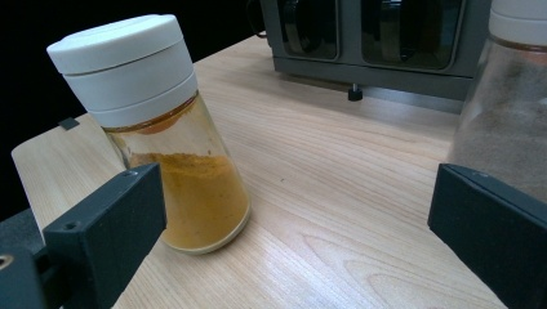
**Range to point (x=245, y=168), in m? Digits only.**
0.253

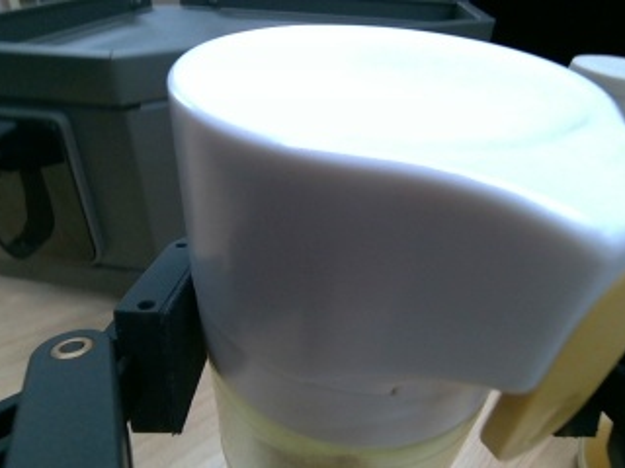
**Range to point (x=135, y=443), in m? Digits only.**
0.184

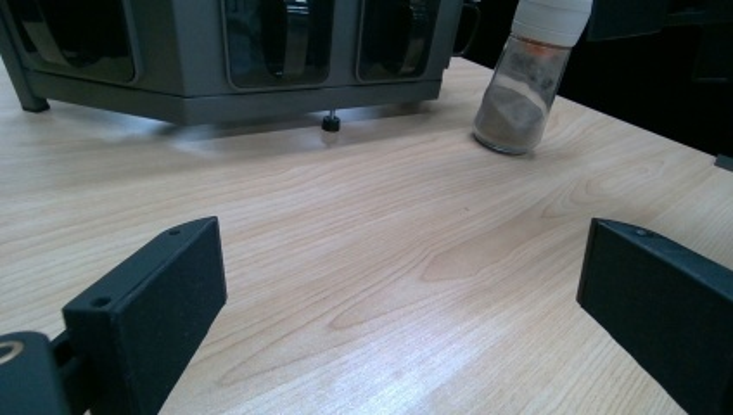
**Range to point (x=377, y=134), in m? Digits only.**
0.349

